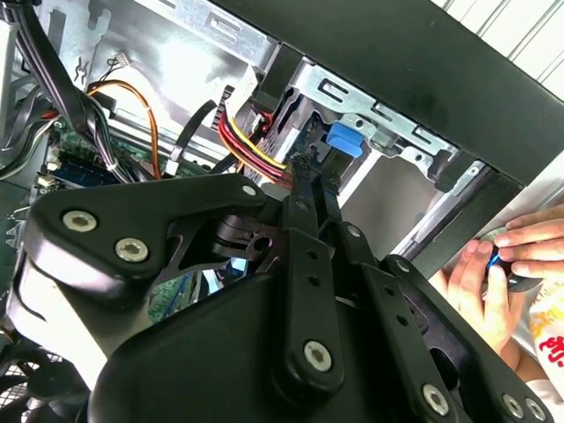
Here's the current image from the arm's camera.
From the lens, the surface at x=272, y=279 is about 88 millimetres away.
Measured from the camera, the surface at x=545, y=226 is 360 millimetres away.
Comparing the surface at x=114, y=57 with the surface at x=273, y=155, the object at greater depth is the surface at x=114, y=57.
The image puts the surface at x=195, y=83 at a depth of 294 millimetres.
The camera's distance to the surface at x=241, y=370 comes out to 63 millimetres.
In this image, the depth of the surface at x=498, y=316 is roughly 385 millimetres.
Between the surface at x=545, y=226 and the surface at x=498, y=316, the distance is 110 millimetres.
The surface at x=114, y=57 and the surface at x=195, y=83 sit about 64 millimetres from each other.
